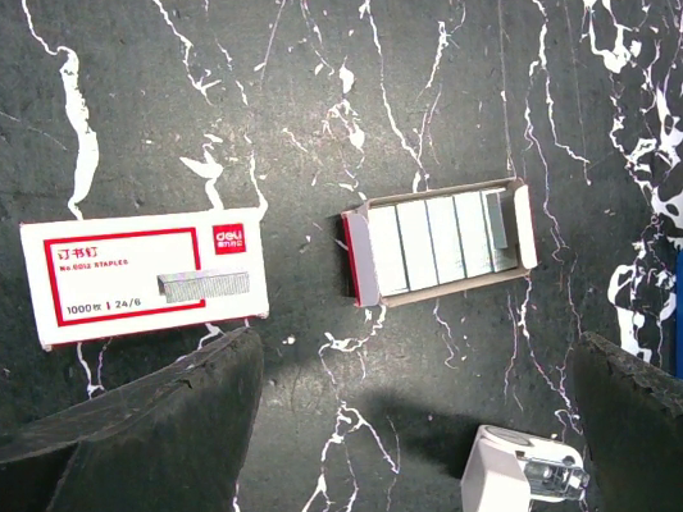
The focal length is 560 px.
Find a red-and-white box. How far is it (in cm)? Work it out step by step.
Pixel: (130, 275)
Edge pixels: (140, 216), (149, 329)
Span in pixels = √((149 - 140)² + (329 - 216)²) = 113 px
True span ≈ 3.6 cm
Depth = focal length · true span / span in pixels = 560 · 3.6 / 113 = 17.8 cm
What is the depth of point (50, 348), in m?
0.168
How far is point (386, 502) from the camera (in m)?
0.234
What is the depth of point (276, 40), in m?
0.199
